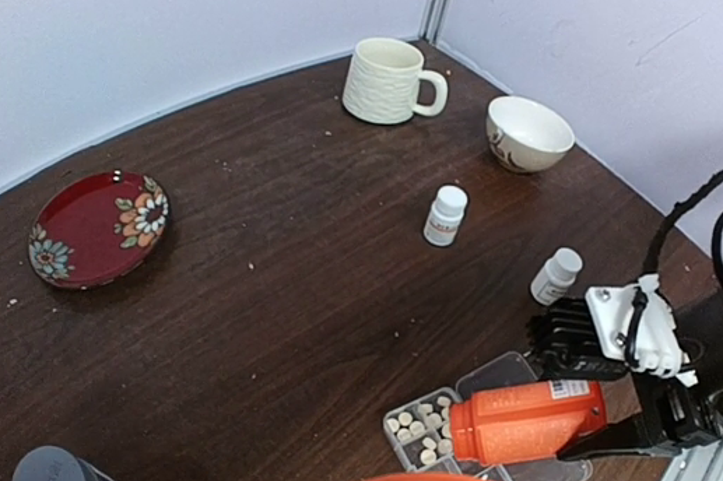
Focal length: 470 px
If this image were displayed normally, would the orange bottle located at (516, 424) show up on the right or left half?
=> Right.
If you nudge a selection box from the mug located at (386, 72) to the small white bottle located at (560, 270) on this image using arrow keys, do you press left or right?
=> Right.
To give the mug located at (386, 72) more sideways clearance from the orange bottle located at (516, 424), which way should the mug located at (386, 72) be slid in the image, right or left?
=> Left.
Consider two claims. First: the orange bottle located at (516, 424) is farther from the lens than the small white bottle located at (560, 270). Second: the small white bottle located at (560, 270) is farther from the lens than the orange bottle located at (516, 424). Which one is correct, the first claim or the second claim?
=> The second claim.
Turn the image upside down: which of the orange bottle located at (516, 424) or the mug located at (386, 72) would now appear higher?
=> The orange bottle.
